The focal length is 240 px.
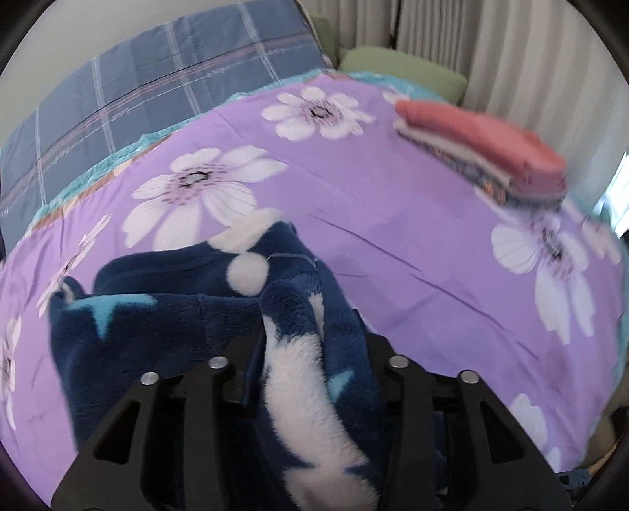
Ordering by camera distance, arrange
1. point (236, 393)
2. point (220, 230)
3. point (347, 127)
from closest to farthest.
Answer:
point (236, 393) < point (220, 230) < point (347, 127)

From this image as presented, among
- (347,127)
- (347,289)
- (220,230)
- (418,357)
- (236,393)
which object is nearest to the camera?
(236,393)

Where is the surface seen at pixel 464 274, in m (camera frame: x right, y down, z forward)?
(0.135, 0.017, 0.181)

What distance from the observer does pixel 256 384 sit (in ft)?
0.239

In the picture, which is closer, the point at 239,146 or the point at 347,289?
the point at 347,289

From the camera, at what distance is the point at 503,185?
0.203 m

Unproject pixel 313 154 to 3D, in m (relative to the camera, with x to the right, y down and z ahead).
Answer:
(0.004, -0.150, 0.339)

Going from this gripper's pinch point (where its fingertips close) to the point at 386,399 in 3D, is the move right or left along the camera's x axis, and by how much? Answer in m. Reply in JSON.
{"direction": "right", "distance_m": 0.024}

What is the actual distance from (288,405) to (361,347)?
0.034m

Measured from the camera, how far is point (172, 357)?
111 mm

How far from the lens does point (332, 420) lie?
62 mm

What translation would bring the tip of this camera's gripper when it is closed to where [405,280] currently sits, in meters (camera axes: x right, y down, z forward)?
(0.078, -0.014, 0.058)

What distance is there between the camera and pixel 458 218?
216 mm

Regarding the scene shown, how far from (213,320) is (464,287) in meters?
0.192

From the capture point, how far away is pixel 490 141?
195 mm

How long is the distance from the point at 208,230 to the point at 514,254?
0.312 meters

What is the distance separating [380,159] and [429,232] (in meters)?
0.158

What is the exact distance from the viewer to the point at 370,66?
2.345 ft

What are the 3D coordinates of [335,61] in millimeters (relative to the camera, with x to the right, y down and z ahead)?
(117, -935, 883)

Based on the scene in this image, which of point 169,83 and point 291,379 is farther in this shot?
point 169,83

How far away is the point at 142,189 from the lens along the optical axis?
308 mm

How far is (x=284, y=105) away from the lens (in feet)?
1.549

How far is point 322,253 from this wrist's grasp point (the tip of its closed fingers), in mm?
86

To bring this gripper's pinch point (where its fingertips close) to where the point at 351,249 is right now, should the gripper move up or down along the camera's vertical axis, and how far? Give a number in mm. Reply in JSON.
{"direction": "up", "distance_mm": 40}

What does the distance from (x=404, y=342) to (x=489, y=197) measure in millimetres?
210

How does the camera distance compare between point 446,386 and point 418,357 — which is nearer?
point 446,386

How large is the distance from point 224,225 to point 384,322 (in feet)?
0.558
